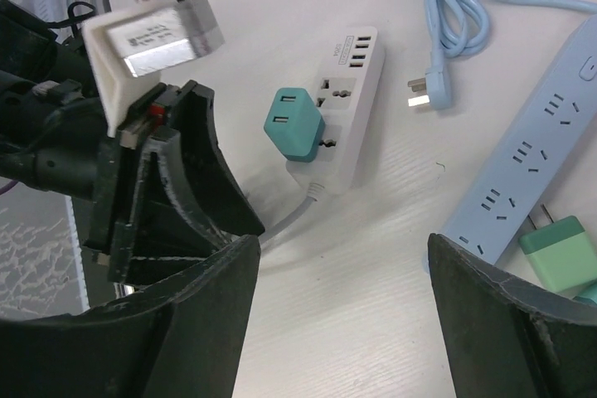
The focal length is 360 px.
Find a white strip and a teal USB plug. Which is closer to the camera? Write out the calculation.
White strip: at (70, 206), depth: about 46.1 cm
Teal USB plug: at (294, 124), depth: about 25.4 cm
Depths: 25.4 < 46.1
Closer: teal USB plug
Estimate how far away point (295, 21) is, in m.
0.397
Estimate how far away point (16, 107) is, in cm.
18.5
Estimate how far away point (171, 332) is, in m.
0.075
